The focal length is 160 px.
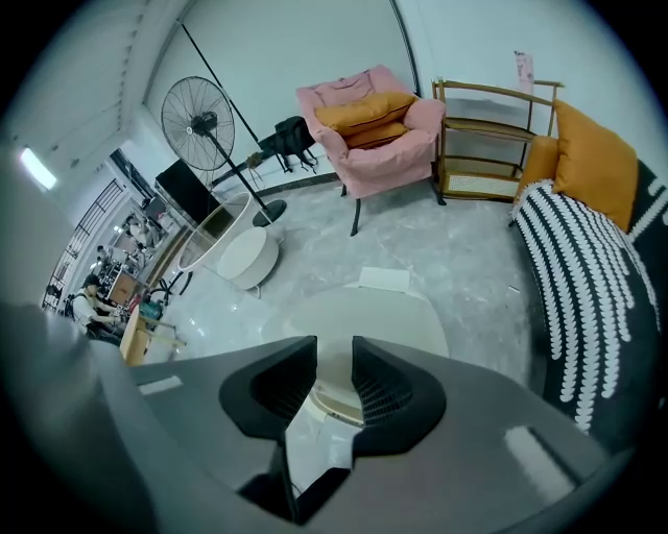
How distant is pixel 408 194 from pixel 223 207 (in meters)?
1.350

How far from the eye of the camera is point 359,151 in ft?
2.054

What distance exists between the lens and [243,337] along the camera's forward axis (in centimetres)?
81.4

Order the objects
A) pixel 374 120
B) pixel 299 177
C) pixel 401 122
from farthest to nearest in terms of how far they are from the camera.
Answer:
1. pixel 299 177
2. pixel 401 122
3. pixel 374 120

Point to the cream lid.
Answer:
[368,310]

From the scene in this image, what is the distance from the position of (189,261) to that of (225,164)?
2132 mm

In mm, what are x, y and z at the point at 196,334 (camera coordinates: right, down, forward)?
(-1114, 590, 965)

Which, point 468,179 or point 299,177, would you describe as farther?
point 299,177

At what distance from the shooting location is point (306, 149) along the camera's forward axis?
1269mm

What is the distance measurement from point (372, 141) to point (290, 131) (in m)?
0.898

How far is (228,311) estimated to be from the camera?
98.2cm

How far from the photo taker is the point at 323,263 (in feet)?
3.053

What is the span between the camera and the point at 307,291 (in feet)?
2.800

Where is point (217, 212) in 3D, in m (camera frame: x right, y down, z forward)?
(-0.861, -0.367, 0.978)

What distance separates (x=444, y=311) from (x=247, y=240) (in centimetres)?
121.0

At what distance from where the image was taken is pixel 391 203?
1.025 m

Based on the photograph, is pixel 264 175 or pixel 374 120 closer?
pixel 374 120

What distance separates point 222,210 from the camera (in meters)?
0.991
